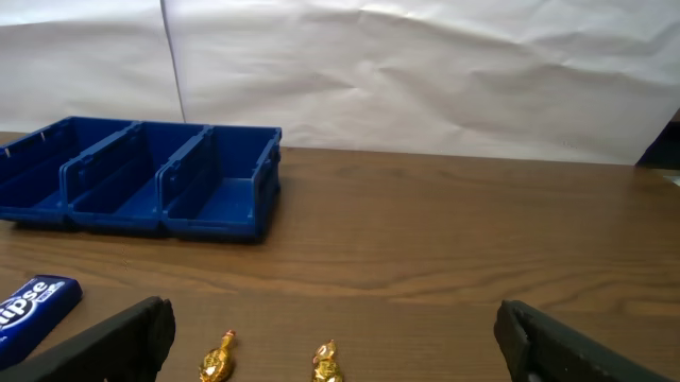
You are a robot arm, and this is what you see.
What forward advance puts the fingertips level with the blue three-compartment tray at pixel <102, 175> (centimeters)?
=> About 28 cm.
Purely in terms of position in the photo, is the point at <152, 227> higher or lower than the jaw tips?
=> In the photo, the point at <152, 227> appears higher than the jaw tips.
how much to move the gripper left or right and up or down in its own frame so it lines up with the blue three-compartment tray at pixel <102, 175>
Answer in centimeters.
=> It's 27 cm to the left and 9 cm down in the gripper's frame.
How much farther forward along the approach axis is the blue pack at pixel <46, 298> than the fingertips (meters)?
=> 0.12 m more.
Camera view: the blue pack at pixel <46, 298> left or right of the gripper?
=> I'm going with left.
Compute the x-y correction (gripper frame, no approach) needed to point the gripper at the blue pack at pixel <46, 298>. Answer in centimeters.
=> The alignment correction needed for the blue pack at pixel <46, 298> in the tool frame is 23 cm to the left and 13 cm down.
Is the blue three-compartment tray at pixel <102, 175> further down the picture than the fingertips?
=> No.
